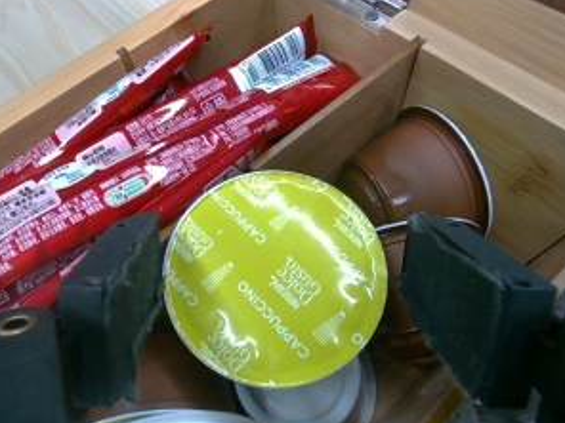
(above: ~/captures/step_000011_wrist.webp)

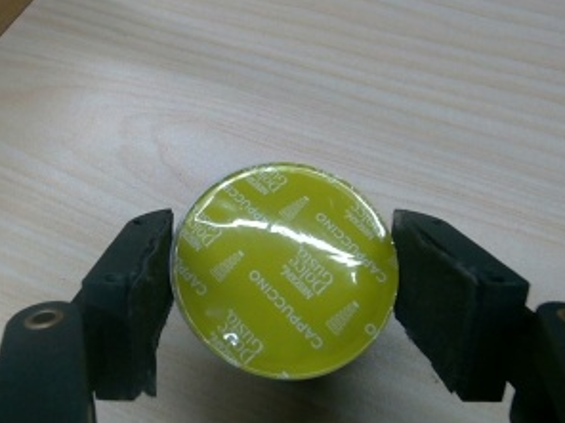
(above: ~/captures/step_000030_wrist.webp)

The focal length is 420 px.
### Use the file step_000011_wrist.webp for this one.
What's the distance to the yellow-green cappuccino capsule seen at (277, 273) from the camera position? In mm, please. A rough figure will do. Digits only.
83

